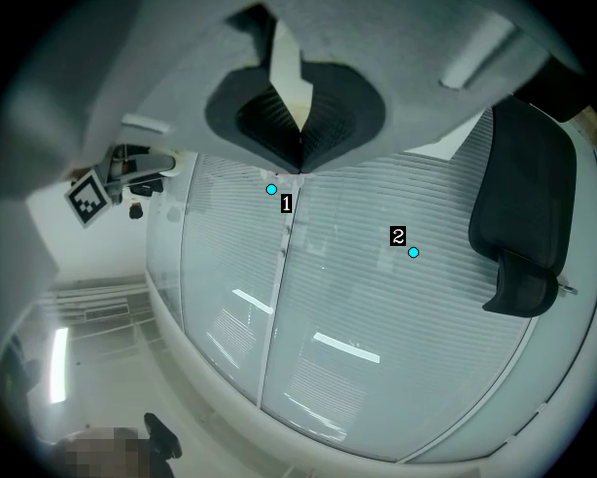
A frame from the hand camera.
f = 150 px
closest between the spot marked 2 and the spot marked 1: The spot marked 2
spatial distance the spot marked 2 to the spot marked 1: 606 mm
